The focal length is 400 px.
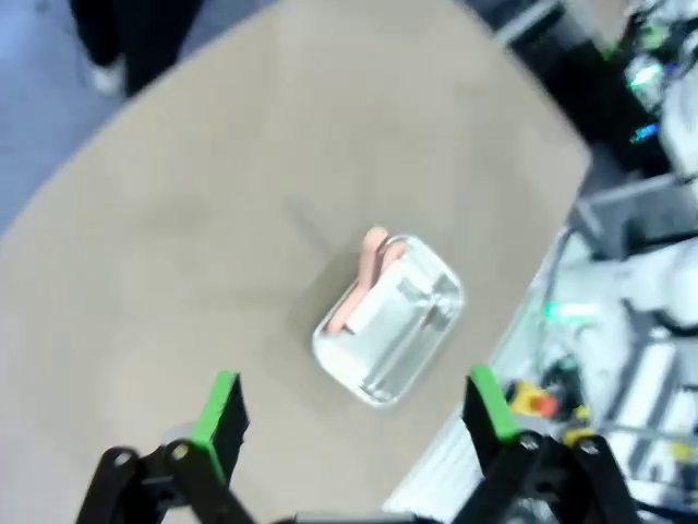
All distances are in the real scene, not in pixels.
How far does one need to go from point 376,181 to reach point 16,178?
4.369 ft

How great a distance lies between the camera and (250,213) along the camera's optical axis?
1.503ft

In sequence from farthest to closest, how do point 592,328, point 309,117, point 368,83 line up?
point 592,328 → point 368,83 → point 309,117

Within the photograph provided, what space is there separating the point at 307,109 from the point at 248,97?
0.265 feet

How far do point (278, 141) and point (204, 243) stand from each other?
0.526ft

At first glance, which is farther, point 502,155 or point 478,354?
point 502,155

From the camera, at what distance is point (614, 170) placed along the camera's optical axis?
204.1 cm

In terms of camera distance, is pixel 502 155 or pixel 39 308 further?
pixel 502 155

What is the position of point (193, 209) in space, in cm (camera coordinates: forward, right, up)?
(43.4, -18.0, 6.8)

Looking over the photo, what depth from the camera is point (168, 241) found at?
0.420m

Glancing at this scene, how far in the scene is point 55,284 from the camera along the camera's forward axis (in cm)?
36.6

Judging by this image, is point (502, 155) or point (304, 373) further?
point (502, 155)

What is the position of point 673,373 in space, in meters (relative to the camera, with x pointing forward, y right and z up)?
(0.945, 1.058, -0.345)

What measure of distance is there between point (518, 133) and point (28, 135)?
5.069 ft

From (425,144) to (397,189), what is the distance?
9.4 centimetres

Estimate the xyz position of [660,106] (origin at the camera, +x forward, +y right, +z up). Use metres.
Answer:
(1.233, 1.356, 0.701)

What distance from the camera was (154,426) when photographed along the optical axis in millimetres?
390

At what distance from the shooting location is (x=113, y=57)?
1.122 m

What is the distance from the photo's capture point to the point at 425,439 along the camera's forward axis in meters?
0.500

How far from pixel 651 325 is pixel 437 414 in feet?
2.842

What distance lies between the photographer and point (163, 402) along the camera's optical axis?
0.398m

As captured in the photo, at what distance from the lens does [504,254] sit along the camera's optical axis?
58.4cm

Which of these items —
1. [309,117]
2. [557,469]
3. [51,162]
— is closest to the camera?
[557,469]
